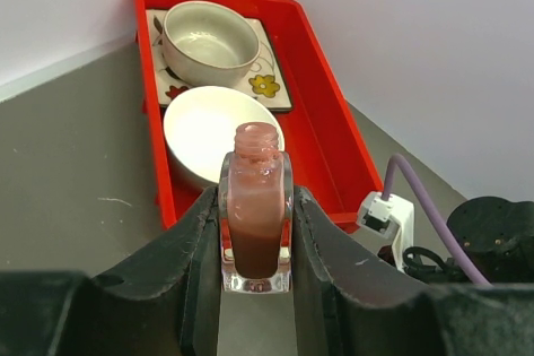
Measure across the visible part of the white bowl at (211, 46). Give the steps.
True size ≈ 14.5 cm
Opposite edges: (163, 42), (258, 45)
Size in the image = √((258 − 163)² + (45 − 42)²) = 95 px
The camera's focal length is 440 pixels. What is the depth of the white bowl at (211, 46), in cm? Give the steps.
Depth = focal length × true size / size in the image = 440 × 14.5 / 95 = 67.2 cm
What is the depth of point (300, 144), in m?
0.69
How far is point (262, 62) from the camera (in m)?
0.73
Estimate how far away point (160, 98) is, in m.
0.61
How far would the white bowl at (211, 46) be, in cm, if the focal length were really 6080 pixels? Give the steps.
Depth = focal length × true size / size in the image = 6080 × 14.5 / 95 = 928.0 cm
